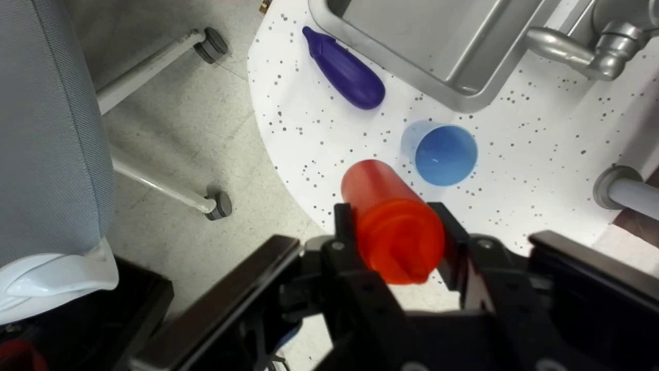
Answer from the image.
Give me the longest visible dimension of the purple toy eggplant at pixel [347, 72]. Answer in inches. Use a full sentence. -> In the real world, the longest dimension of the purple toy eggplant at pixel [347, 72] is about 3 inches.
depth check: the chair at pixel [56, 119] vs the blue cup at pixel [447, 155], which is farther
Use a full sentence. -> When the chair at pixel [56, 119] and the blue cup at pixel [447, 155] are compared by camera distance, the farther is the chair.
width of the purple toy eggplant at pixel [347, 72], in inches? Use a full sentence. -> A grasp on the purple toy eggplant at pixel [347, 72] requires a jaw opening of about 1 inch.
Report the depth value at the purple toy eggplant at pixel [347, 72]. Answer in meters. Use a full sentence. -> Relative to the camera, the purple toy eggplant at pixel [347, 72] sits at a depth of 0.30 meters.
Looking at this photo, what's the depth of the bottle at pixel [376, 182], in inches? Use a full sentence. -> In camera coordinates, the bottle at pixel [376, 182] has a depth of 7 inches.
